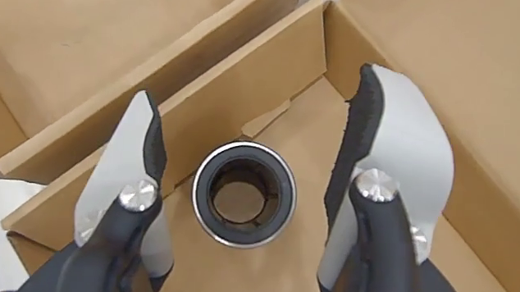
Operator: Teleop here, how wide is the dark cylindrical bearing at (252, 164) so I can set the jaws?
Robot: 0.050 meters
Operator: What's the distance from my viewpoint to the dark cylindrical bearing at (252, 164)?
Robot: 0.201 meters
